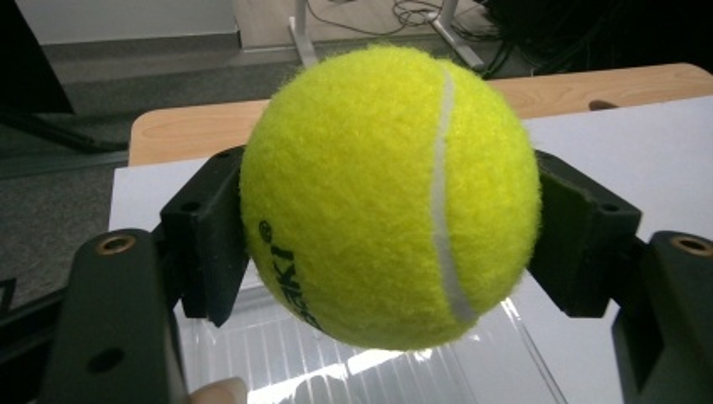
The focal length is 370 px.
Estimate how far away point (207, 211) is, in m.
0.073
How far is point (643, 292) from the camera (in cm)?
6.9
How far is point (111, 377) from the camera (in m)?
0.046
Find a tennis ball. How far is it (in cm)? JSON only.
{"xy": [389, 180], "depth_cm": 5.0}
